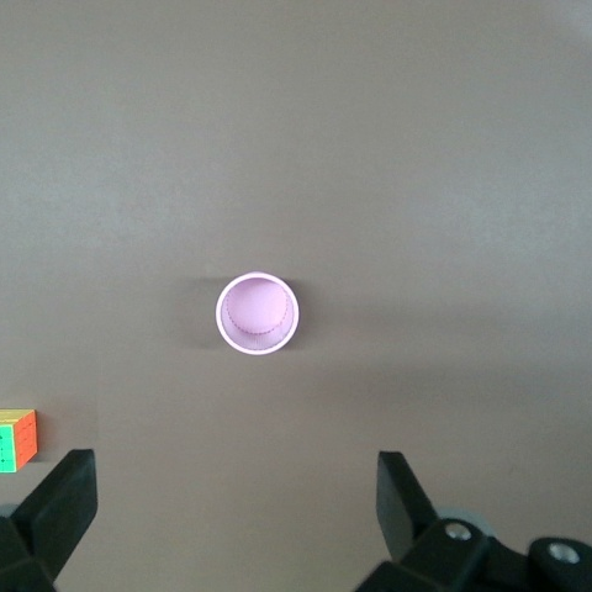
<question>How far in front of the end effector tip, along its axis, is the pink cup near (x=257, y=313)? No need to be exact.</question>
<answer>447 mm.</answer>
